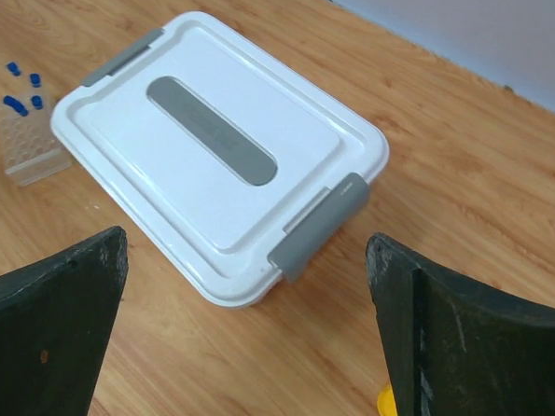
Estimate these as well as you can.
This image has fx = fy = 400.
forward distance from fingertips along the tool axis to the white lid @ (231, 157): 172 mm
side shift to align with the white lid @ (231, 157): left: 22 mm
